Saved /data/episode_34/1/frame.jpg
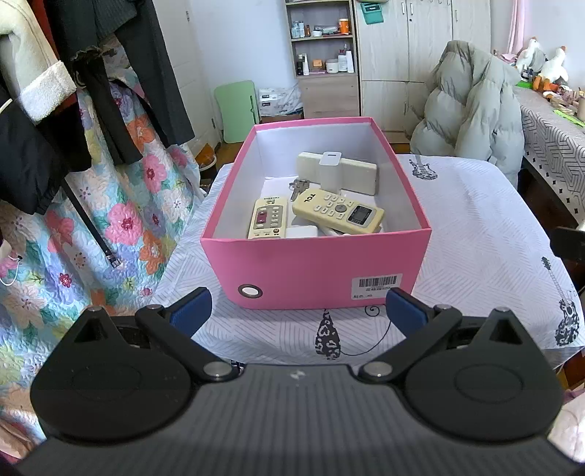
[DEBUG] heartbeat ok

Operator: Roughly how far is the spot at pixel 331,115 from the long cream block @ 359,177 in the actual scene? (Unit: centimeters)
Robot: about 179.9 centimeters
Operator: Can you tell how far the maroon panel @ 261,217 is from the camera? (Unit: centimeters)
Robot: about 39.5 centimeters
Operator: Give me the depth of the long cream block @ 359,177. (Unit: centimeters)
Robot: about 42.3 centimeters
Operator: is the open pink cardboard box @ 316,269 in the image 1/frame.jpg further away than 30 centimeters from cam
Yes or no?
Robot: no
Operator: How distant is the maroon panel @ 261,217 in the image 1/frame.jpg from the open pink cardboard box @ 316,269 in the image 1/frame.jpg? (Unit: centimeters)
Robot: about 17.3 centimeters
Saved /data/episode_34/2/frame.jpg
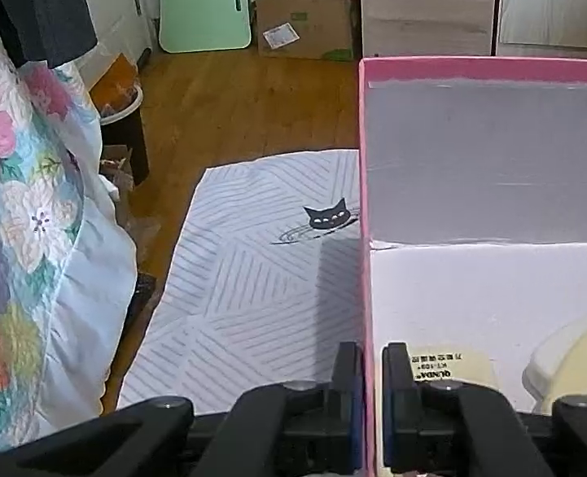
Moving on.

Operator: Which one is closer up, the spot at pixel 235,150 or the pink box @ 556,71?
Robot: the pink box @ 556,71
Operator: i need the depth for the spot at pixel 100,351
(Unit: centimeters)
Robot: about 108.4 centimeters
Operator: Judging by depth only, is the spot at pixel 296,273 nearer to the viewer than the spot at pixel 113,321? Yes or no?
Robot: yes
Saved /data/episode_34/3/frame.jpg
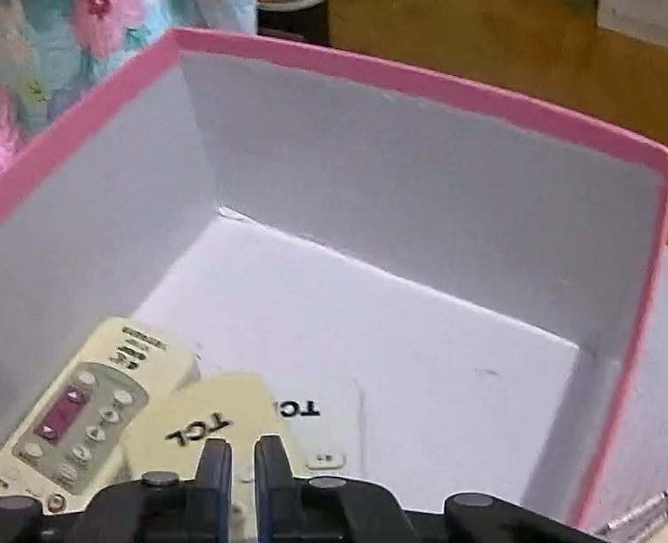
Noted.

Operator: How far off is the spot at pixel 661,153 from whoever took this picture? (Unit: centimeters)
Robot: about 18.7 centimeters
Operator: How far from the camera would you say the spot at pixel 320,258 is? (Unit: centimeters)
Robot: about 31.3 centimeters
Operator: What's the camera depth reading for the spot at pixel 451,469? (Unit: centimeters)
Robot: about 24.0 centimeters
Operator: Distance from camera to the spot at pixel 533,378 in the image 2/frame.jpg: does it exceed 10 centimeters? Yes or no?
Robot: yes
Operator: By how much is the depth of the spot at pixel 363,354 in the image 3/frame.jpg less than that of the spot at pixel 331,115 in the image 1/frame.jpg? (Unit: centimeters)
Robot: 174.8 centimeters
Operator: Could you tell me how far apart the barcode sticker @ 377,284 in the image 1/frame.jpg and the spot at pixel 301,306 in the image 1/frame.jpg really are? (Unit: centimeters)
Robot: about 8.5 centimeters
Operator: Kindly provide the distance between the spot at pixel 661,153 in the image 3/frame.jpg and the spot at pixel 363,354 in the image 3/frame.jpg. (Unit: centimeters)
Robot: about 14.5 centimeters
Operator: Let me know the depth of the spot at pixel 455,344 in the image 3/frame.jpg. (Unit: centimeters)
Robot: about 27.6 centimeters
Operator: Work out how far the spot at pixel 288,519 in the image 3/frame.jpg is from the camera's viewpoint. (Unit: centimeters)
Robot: about 9.4 centimeters
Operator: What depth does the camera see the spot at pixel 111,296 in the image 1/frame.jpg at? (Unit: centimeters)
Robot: about 77.4 centimeters
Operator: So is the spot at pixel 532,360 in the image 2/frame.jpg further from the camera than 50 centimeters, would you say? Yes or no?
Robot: no
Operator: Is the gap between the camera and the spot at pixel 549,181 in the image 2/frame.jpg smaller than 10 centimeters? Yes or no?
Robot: no
